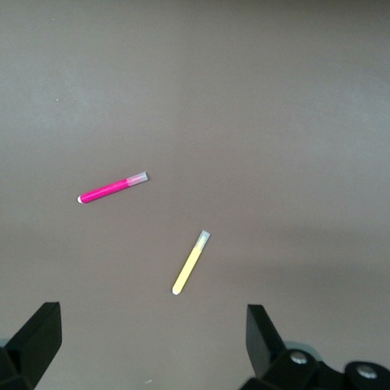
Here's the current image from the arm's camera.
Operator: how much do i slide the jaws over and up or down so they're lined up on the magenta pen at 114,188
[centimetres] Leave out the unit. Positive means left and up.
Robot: [+10, +3]
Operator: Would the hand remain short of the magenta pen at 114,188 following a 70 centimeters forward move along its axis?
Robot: no
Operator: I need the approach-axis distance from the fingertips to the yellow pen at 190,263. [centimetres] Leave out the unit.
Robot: 41
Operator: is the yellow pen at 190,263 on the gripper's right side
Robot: yes
